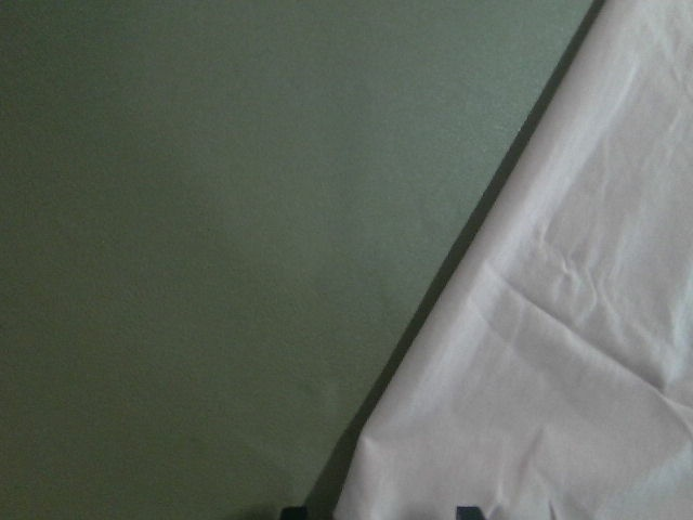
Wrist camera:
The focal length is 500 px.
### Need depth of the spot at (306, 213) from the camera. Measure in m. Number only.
0.154

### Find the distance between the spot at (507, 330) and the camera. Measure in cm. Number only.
17.3

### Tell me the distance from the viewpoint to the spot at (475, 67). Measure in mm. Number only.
173

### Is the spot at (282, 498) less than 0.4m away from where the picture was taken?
yes

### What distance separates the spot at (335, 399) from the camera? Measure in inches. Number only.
6.2

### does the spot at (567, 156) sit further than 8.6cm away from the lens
yes

